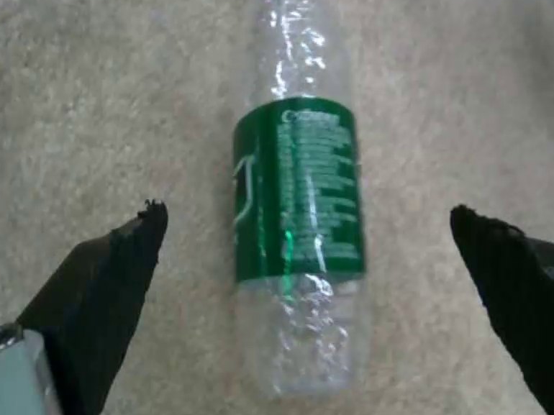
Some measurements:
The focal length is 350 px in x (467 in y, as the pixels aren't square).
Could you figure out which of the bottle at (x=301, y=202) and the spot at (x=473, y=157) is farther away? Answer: the spot at (x=473, y=157)
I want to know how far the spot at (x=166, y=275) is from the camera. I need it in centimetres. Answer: 16.0 cm
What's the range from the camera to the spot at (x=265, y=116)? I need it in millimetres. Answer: 142 mm
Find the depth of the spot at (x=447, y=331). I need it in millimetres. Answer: 223 mm
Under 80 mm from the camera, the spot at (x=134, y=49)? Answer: no
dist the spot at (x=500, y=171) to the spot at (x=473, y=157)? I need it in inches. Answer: 1.2 in
